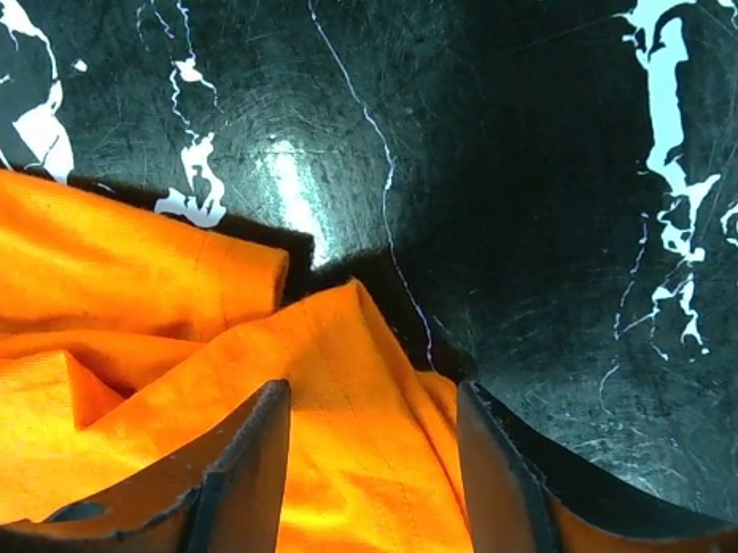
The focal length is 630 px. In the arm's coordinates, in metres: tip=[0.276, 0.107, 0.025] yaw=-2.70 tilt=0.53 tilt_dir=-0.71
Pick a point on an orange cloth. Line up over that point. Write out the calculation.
Orange cloth: pixel (59, 334)
Spot straight below the gripper: (374, 391)
Offset right in the image ≈ -0.087 m
Offset up in the image ≈ 0.008 m
Image right, in the arm's axes = (cos(yaw), sin(yaw)) = (cos(-2.70), sin(-2.70)) = (-0.904, -0.427)
Image up, in the arm's axes = (-sin(yaw), cos(yaw)) = (0.427, -0.904)
Move = offset right × image right + offset up × image up = -0.087 × (-0.904, -0.427) + 0.008 × (0.427, -0.904) = (0.082, 0.030) m
Goal = tip + move = (0.276, 0.107) + (0.082, 0.030) = (0.358, 0.137) m
Distance to move = √(0.082² + 0.030²) = 0.087 m
Lined up to begin with (within 0.02 m)? 0.087 ≥ 0.02, so no
